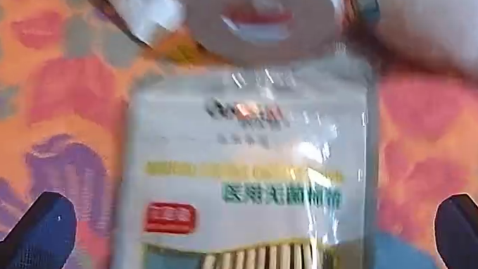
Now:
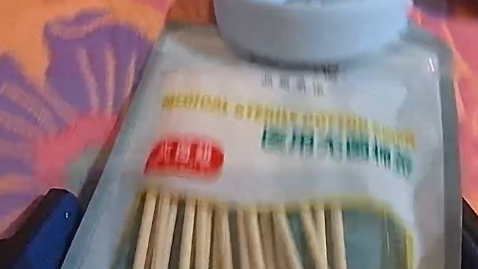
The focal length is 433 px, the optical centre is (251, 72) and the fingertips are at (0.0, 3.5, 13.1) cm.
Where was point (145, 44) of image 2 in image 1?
[97, 160]
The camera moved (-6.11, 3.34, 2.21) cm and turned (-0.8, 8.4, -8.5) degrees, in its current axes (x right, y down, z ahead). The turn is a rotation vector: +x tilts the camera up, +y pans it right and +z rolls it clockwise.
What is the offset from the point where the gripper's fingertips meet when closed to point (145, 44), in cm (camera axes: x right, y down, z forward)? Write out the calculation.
Match in image 1: (97, 160)
Lens distortion: too large to triangulate
Depth: about 14.6 cm
Right of the camera = (x - centre x) * depth / focal length = (145 - 251) * 14.6 / 433 = -3.6 cm
Down from the camera = (y - centre y) * depth / focal length = (44 - 72) * 14.6 / 433 = -0.9 cm
From the fingertips = (right, down, depth) - fingertips = (-3.6, -0.9, 14.6) - (0.0, 3.5, 13.1) = (-3.6, -4.4, 1.5) cm
Between the fingers? no
